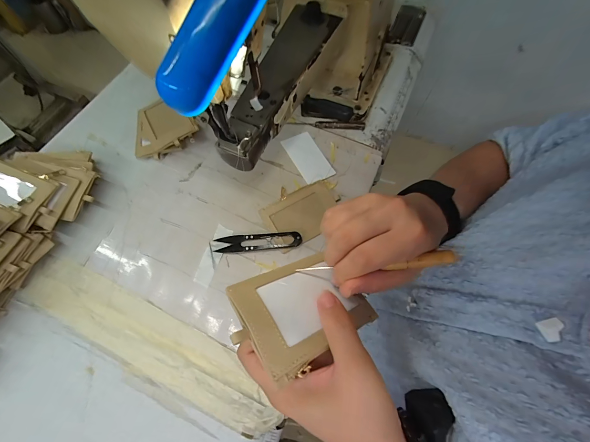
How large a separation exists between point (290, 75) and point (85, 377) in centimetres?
42.0

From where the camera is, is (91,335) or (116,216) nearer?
(91,335)

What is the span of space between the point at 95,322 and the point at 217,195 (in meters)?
0.224

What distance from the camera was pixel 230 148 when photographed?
0.906ft

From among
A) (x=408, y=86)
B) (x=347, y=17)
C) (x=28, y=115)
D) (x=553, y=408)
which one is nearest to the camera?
(x=553, y=408)

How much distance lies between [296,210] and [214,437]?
0.288m

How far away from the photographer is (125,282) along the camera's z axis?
355 millimetres

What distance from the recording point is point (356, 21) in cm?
36.3

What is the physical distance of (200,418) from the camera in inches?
11.79

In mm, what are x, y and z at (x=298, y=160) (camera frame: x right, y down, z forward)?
(6, -98, 434)

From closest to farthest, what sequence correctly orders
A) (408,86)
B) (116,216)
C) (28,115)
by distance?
(116,216), (408,86), (28,115)

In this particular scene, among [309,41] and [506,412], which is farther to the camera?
[309,41]

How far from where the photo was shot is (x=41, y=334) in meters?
0.328

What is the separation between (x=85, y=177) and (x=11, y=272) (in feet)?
0.454

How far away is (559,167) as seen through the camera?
0.235 m

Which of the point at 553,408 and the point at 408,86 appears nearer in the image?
the point at 553,408

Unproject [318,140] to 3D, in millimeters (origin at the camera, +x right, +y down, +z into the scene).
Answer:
(40, -137, 457)

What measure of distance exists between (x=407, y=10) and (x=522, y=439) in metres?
0.756

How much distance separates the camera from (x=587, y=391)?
16.0 centimetres

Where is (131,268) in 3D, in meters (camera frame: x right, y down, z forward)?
(-0.219, 0.064, 0.362)

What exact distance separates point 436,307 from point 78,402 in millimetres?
398

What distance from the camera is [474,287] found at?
23.2 centimetres

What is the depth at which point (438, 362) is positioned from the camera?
21.7cm
